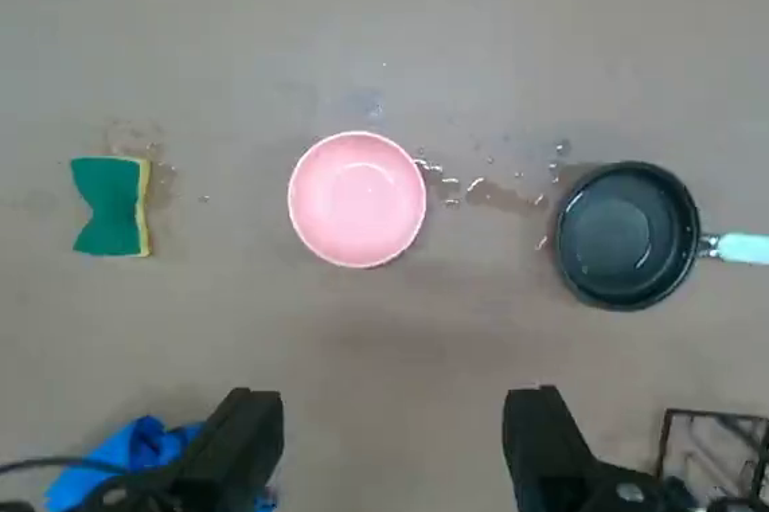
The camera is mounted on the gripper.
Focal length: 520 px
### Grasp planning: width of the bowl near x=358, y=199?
13.8 cm

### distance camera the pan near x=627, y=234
58.4 cm

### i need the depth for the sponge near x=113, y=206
53.3 cm

